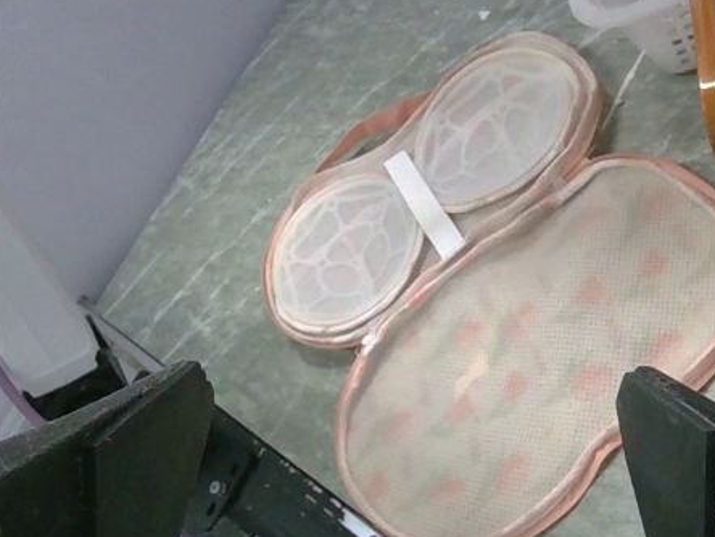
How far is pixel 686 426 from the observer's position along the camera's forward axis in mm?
102

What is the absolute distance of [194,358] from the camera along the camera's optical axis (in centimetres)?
68.3

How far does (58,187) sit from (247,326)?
0.299 m

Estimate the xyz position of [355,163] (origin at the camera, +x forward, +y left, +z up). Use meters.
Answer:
(0.639, 0.000, 0.094)

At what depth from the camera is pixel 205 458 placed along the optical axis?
59.8cm

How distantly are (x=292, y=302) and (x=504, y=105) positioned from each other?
0.236 meters

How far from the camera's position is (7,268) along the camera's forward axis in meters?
0.461

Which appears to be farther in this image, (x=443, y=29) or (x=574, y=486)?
(x=443, y=29)

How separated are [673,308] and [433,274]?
7.02 inches

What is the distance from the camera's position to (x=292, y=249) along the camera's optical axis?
0.623 m

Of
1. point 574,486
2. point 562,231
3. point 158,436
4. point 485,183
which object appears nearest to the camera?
point 158,436

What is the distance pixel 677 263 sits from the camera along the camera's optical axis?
0.427 m

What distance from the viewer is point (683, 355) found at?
0.399 metres

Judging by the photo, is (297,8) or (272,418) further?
(297,8)

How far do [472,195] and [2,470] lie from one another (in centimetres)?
46.2

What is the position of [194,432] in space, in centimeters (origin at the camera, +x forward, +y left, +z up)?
(14.4, 3.2, -3.3)

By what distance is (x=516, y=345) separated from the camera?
1.546ft

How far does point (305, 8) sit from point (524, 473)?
640mm

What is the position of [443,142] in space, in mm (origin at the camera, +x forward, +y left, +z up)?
(583, -73, 104)

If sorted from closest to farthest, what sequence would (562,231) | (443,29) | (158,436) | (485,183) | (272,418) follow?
(158,436), (562,231), (485,183), (272,418), (443,29)

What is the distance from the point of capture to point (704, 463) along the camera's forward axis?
0.094m

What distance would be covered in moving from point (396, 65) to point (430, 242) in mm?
238

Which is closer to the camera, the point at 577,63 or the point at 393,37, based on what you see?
the point at 577,63
